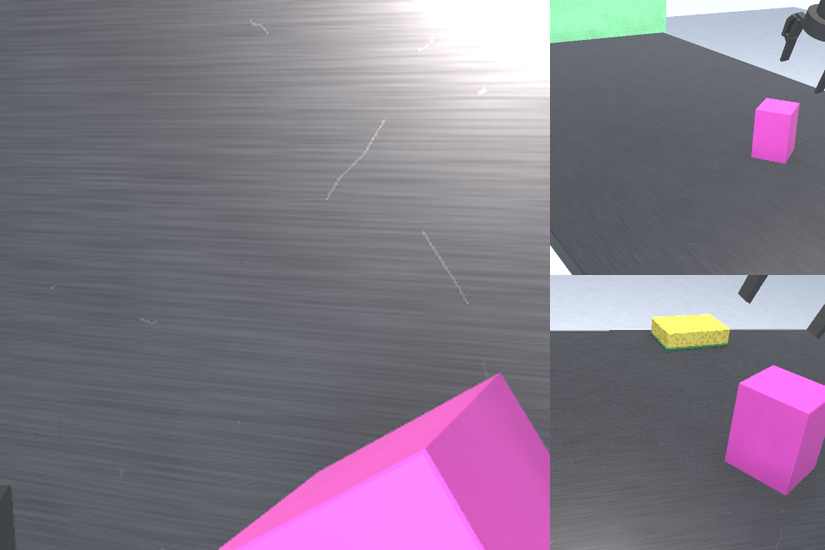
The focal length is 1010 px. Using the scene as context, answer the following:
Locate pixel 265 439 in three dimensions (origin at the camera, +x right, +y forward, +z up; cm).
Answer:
(-0.3, 32.5, -5.3)

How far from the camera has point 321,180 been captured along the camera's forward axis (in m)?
0.312

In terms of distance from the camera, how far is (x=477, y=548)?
0.666 feet

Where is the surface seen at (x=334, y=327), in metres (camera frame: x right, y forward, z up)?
(0.018, 0.314, -0.016)

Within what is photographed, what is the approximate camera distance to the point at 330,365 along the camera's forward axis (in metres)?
0.315

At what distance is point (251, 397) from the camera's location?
0.326 meters

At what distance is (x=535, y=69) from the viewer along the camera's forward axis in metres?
0.286

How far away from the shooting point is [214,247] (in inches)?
12.86

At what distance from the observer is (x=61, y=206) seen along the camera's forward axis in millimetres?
346

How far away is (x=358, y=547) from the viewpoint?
0.212 metres

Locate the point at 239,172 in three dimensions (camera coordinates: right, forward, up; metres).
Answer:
(-0.011, 0.321, 0.032)

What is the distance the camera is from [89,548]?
35.2cm
